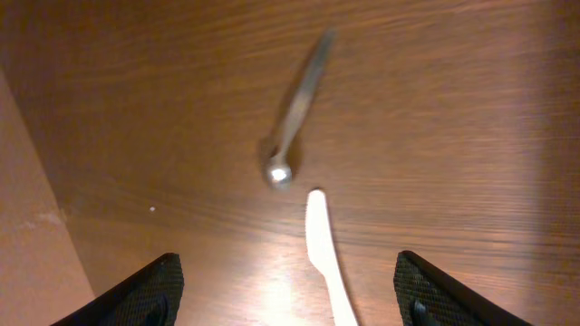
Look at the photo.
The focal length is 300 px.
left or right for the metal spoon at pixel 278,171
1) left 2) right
1
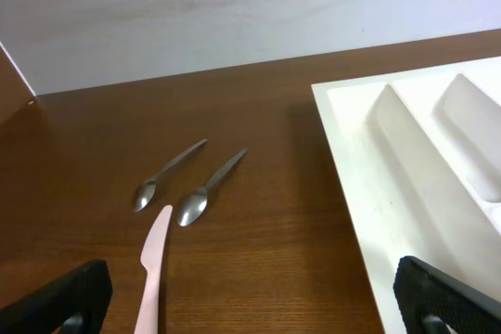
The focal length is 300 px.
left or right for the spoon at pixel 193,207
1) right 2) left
2
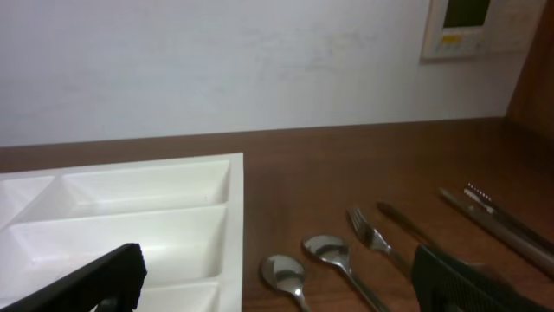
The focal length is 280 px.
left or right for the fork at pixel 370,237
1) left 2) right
2
